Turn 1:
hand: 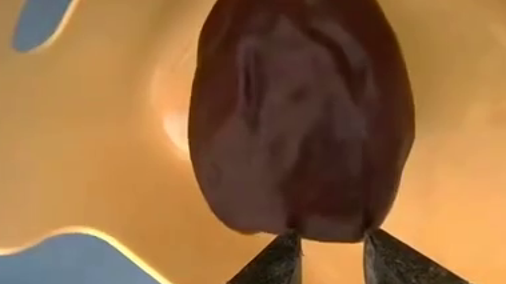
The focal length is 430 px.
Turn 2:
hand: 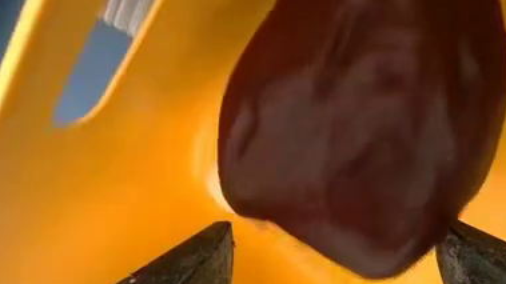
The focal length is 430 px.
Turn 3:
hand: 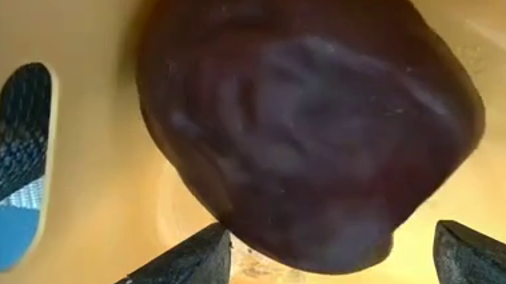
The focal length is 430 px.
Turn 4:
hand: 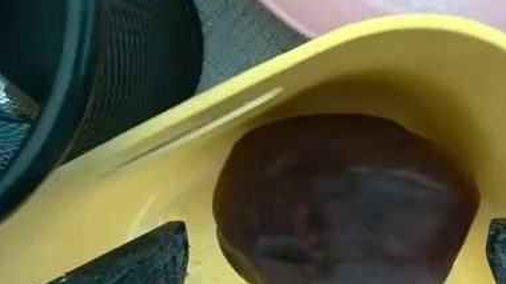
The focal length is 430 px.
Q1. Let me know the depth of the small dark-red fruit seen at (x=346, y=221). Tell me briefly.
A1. Roughly 107 millimetres.

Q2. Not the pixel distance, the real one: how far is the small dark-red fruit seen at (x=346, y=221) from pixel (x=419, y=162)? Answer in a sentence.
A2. It comes to 24 millimetres.

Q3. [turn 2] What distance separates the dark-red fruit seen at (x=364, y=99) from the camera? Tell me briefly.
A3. Approximately 85 millimetres.

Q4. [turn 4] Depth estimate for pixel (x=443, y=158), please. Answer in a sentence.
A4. That's 109 millimetres.

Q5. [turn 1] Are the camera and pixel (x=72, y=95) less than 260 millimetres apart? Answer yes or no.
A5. Yes.

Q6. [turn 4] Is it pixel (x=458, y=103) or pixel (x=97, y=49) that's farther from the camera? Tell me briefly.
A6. Pixel (x=458, y=103), by depth.

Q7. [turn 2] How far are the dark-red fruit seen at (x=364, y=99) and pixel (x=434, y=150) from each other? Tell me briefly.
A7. Somewhere around 17 millimetres.

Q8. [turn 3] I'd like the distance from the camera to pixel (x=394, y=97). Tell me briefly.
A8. About 84 millimetres from the camera.

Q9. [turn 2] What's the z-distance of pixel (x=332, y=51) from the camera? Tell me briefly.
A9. Approximately 86 millimetres.

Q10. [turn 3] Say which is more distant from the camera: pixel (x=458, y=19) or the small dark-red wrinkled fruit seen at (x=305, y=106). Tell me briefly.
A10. Looks like pixel (x=458, y=19).

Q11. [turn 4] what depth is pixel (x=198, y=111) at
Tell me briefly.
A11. Roughly 84 millimetres.

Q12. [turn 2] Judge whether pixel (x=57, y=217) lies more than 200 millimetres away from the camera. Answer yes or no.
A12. No.

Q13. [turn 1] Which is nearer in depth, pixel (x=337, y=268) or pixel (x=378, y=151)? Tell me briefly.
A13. Pixel (x=378, y=151), I think.

